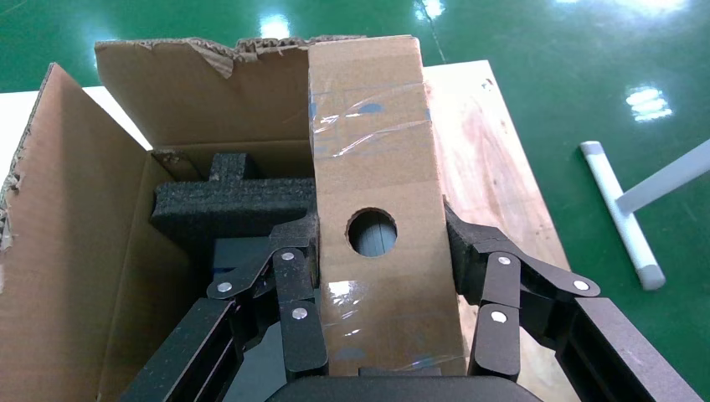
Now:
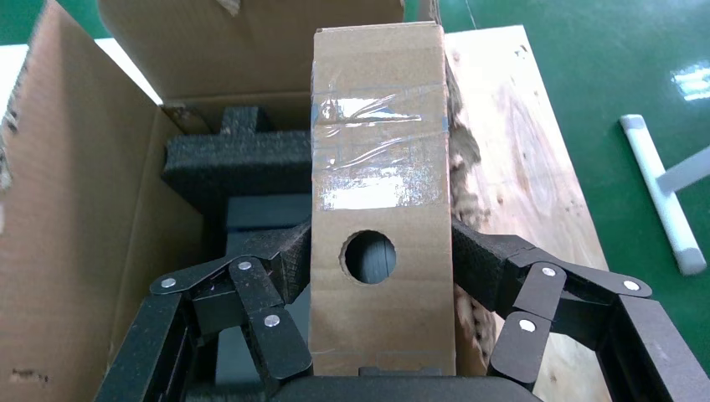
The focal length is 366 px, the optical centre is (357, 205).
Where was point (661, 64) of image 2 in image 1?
[612, 93]
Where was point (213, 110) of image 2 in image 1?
[203, 158]
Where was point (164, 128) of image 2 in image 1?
[154, 174]
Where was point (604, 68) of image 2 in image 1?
[564, 98]
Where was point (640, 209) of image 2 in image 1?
[604, 230]
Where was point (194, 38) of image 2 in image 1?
[186, 95]
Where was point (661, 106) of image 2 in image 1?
[616, 133]
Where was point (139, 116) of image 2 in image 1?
[130, 166]
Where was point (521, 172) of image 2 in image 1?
[492, 198]
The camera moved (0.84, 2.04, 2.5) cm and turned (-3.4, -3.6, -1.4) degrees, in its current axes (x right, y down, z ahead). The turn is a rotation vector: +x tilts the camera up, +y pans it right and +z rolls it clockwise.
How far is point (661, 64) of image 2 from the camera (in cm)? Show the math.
Same point in image 1: (612, 93)
Lens distortion: small
Corrected for the turn = (612, 93) rotated by (3.4, 3.6, 1.4) degrees = (657, 70)
Shift in y = 70 − 64 = 6 px, too small to triangulate
Depth by eye ≈ 139.7 cm
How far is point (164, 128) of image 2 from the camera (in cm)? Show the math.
Same point in image 1: (154, 174)
Lens distortion: small
Corrected for the turn = (154, 174) rotated by (3.4, 3.6, 1.4) degrees = (183, 149)
Shift in y = 149 − 128 = 21 px
Pixels from centre = 149 − 205 = -56 px
Depth = (focal length × move down − pixels from centre × move ahead) / shift = (366 × 2.04 − (-56) × 2.5) / 21 = (746.64 − (-140)) / 21 = 886.64 / 21 = 42.2 cm
